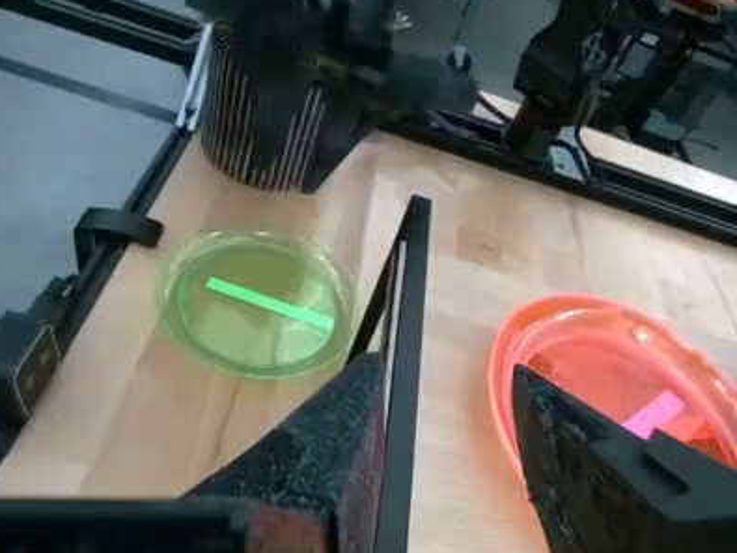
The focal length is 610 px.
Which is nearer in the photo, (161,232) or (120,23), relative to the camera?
(161,232)

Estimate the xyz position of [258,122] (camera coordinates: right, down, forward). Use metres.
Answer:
(-0.066, -0.093, 0.364)

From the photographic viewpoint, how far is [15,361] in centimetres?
32.2

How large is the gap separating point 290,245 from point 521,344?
269 mm

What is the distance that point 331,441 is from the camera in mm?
71

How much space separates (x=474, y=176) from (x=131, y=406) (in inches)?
17.36

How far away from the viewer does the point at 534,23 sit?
3346mm

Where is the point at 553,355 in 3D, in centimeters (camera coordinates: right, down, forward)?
(9.3, 4.0, 30.1)

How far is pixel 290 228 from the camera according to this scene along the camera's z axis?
1.734ft

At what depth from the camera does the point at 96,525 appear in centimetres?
3.6

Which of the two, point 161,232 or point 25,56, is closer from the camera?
point 161,232

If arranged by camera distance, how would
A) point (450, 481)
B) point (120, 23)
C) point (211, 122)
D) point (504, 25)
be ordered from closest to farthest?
point (450, 481) → point (211, 122) → point (120, 23) → point (504, 25)

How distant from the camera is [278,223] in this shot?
52.8 centimetres

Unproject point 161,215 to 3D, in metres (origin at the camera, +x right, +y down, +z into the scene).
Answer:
(-0.170, -0.050, 0.496)

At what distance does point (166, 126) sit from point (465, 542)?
6.105 ft

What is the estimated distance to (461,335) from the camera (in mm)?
293

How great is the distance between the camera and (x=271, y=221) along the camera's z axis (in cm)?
52.7

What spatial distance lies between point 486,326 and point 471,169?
1.347ft

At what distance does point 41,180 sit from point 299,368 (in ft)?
4.73

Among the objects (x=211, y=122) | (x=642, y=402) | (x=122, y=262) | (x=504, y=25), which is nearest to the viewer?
(x=642, y=402)

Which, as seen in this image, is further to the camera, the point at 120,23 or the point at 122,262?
the point at 120,23

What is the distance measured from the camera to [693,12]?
263.3 centimetres

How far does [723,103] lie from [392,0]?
3788 mm
